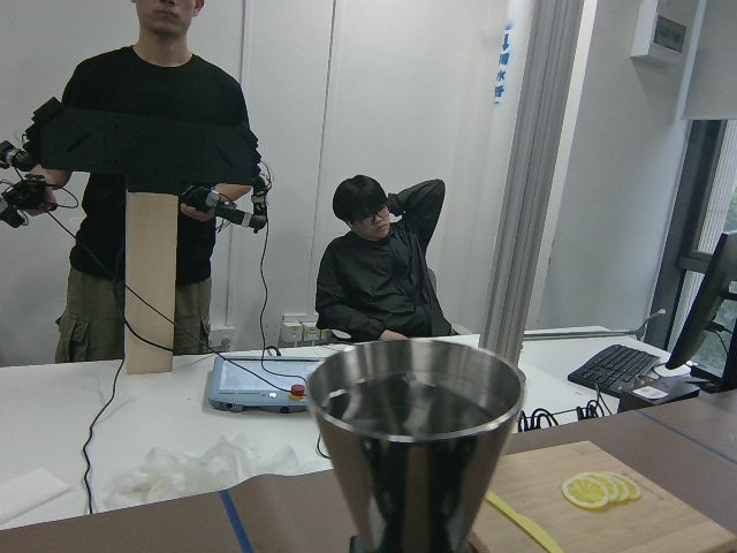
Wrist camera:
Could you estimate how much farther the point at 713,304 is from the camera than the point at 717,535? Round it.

0.6 m

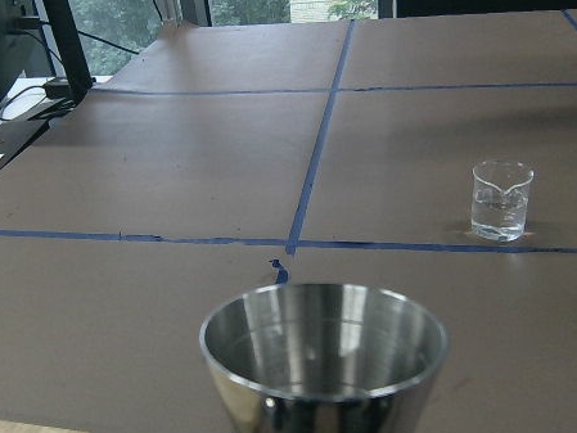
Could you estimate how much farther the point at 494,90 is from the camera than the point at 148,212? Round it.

0.2 m

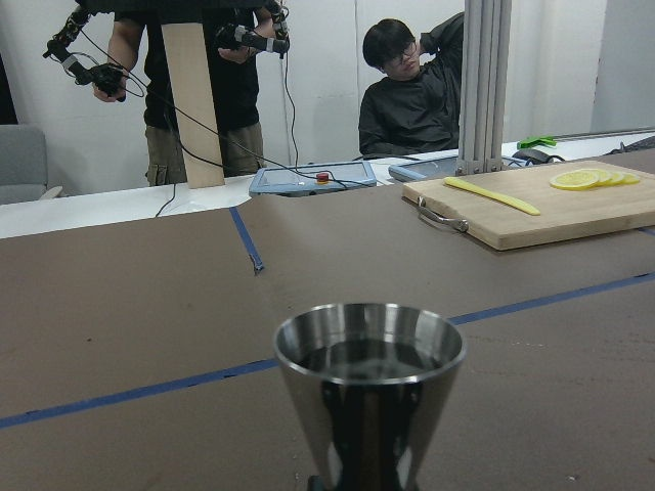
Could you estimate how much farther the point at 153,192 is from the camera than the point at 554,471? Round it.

1.0 m

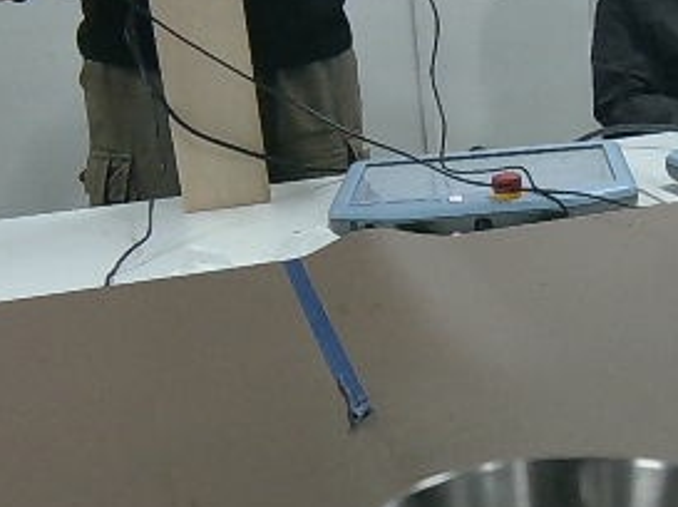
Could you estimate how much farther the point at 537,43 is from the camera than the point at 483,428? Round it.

2.2 m

